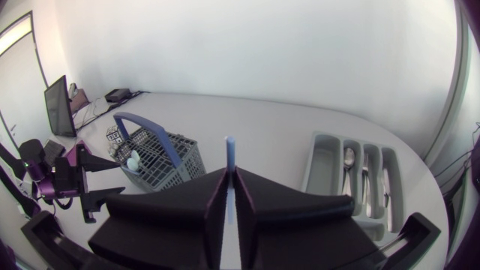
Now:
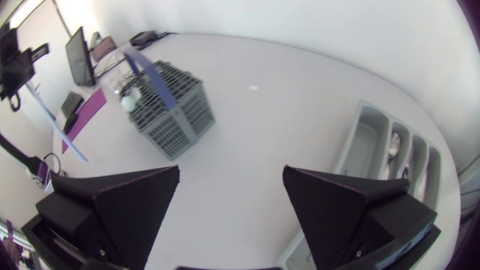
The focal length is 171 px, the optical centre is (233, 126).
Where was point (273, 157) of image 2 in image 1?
hidden
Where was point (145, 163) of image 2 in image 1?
hidden
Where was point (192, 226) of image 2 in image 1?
hidden
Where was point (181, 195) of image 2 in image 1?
hidden
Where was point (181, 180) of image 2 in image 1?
hidden
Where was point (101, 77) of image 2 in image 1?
[80, 130]
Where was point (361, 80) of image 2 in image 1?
[314, 117]
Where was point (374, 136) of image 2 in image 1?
[330, 156]
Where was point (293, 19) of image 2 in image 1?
[253, 76]
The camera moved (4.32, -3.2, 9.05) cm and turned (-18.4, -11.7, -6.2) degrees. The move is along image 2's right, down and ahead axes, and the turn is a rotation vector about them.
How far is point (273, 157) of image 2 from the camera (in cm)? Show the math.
In image 1: hidden, so can't triangulate
Estimated depth ≈ 31.8 cm
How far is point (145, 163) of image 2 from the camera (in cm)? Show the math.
In image 1: hidden, so can't triangulate
Estimated depth ≈ 36.5 cm
